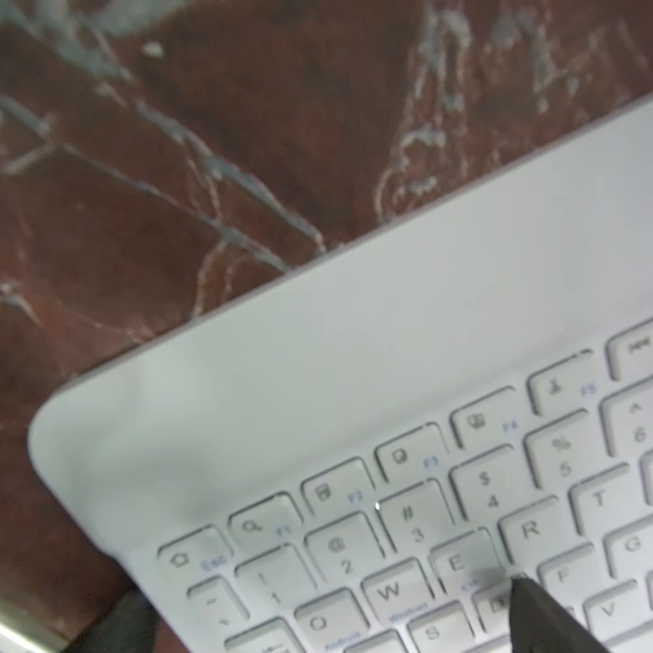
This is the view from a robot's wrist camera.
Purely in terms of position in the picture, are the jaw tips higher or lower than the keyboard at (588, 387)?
Lower

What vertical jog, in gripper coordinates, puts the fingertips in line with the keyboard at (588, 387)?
0.048 meters up

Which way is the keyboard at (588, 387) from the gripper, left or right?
Right

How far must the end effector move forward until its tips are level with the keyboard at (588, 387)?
0.008 meters

